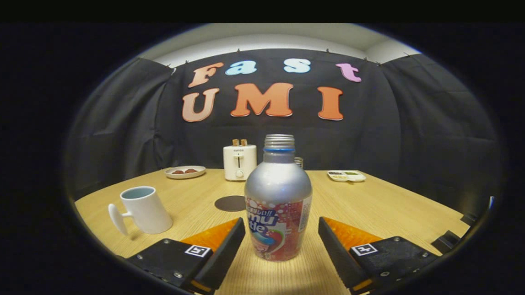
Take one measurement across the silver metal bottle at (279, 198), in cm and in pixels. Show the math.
Real span ≈ 6.9 cm
Opposite edges: (245, 198), (311, 198)
Apparent span = 311 − 245 = 66 px
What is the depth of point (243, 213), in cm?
32.3
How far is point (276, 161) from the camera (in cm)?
14.7
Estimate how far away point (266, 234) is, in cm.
14.7
